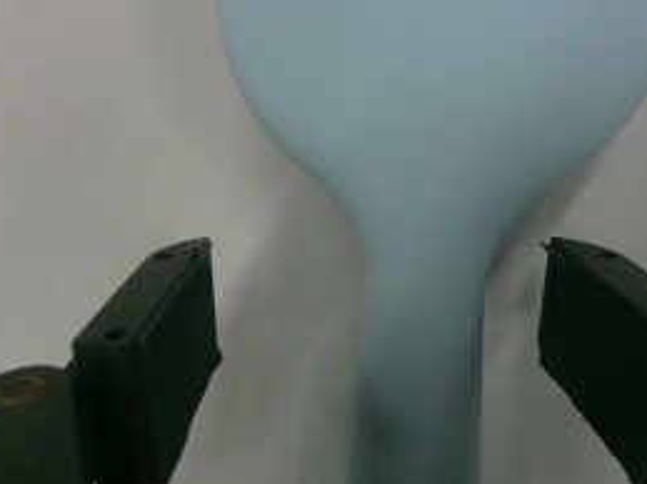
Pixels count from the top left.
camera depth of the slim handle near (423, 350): 82 mm
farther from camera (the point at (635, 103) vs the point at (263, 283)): The point at (263, 283)
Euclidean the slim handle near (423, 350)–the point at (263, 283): 53 mm
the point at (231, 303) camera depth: 127 mm
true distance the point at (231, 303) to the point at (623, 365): 83 mm
